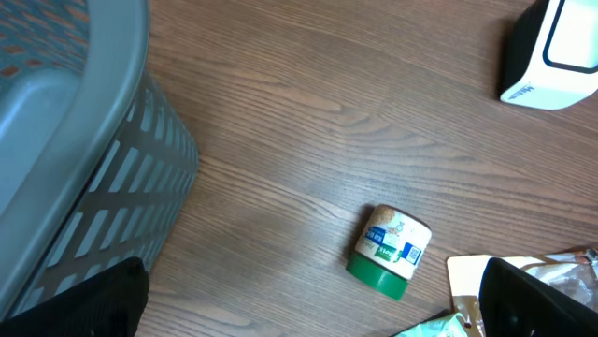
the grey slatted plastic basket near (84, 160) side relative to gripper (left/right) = Left.
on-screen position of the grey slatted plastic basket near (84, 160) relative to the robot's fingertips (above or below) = Above.
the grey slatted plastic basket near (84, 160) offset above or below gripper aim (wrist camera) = 3 cm up.
